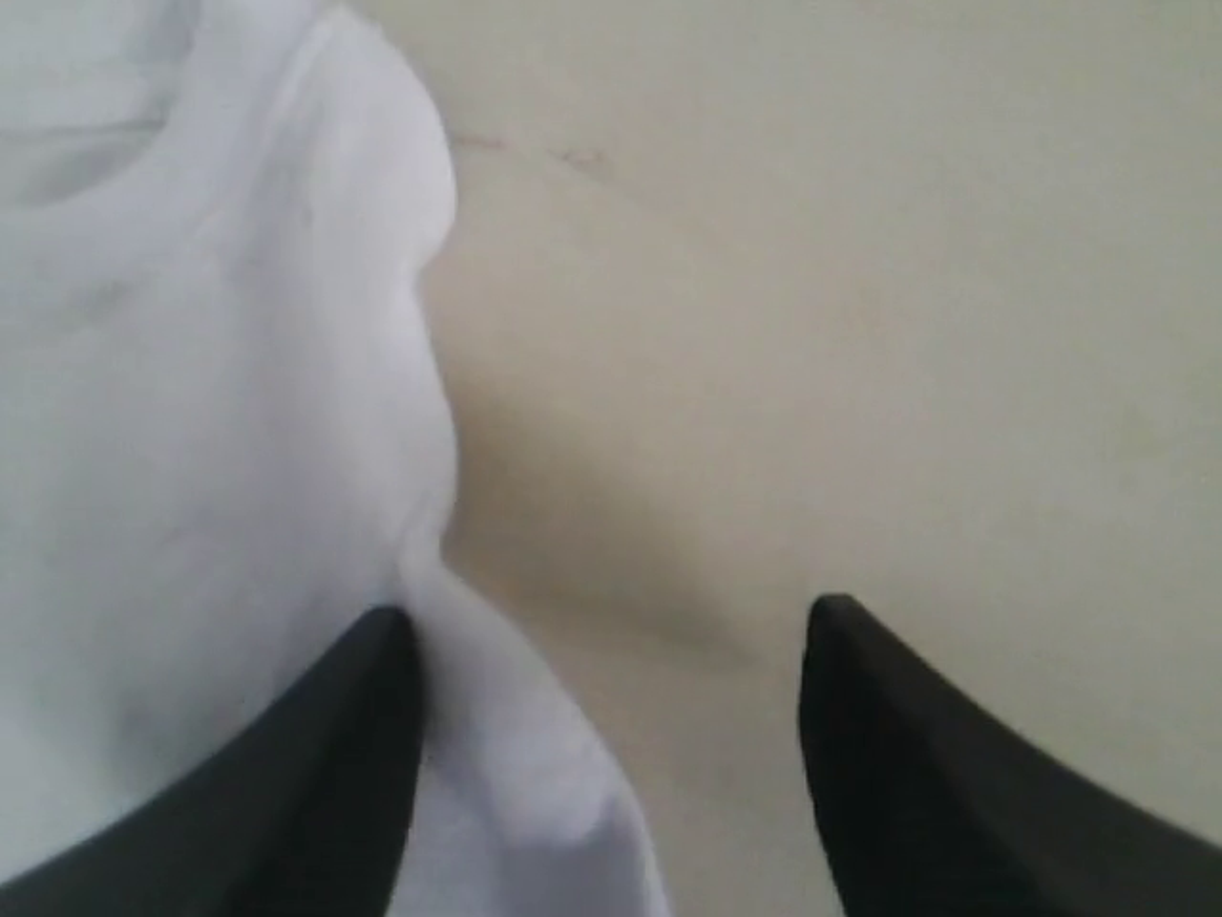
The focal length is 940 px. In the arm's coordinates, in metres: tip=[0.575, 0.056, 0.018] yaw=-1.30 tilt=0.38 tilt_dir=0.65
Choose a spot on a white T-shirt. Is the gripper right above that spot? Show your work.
White T-shirt: at (226, 180)
Going straight down, the gripper lands at: (630, 657)
Gap right in the picture ≈ -0.057 m
Gap up in the picture ≈ 0.066 m
Picture right, in the arm's axes = (cos(yaw), sin(yaw)) = (cos(-1.30), sin(-1.30)) = (0.267, -0.964)
Picture up, in the arm's axes = (-sin(yaw), cos(yaw)) = (0.964, 0.267)
Move = gap right × picture right + gap up × picture up = -0.057 × (0.267, -0.964) + 0.066 × (0.964, 0.267) = (0.048, 0.073) m
Target = tip + move = (0.575, 0.056) + (0.048, 0.073) = (0.623, 0.129) m
Distance to move = √(0.048² + 0.073²) = 0.087 m
Lined up (within 0.02 m)? 0.087 ≥ 0.02, so no
